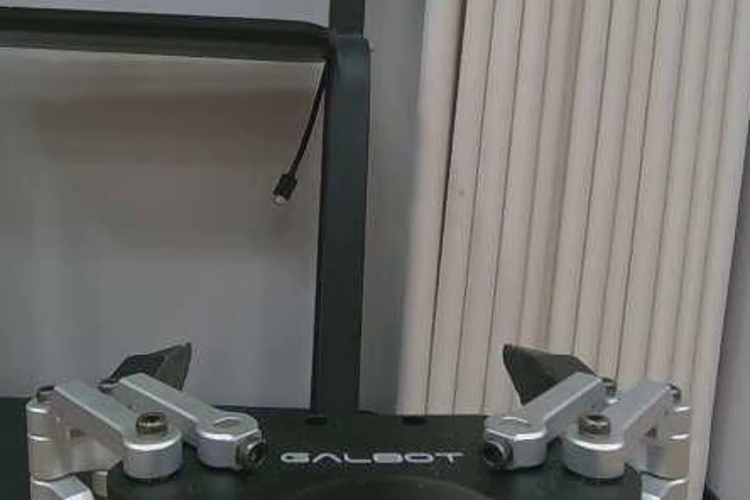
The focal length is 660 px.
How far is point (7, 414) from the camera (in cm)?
88.1
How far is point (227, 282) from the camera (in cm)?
93.5
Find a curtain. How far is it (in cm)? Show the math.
Position in the image: (597, 98)
Opposite edges: (421, 114), (746, 153)
Size in pixels = sqrt((746 - 421)**2 + (153 - 114)**2) = 327 px
Physical size ~ 37.0 cm
Depth = focal length * physical size / size in pixels = 660 * 37.0 / 327 = 74.7 cm
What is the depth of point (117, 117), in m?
0.897
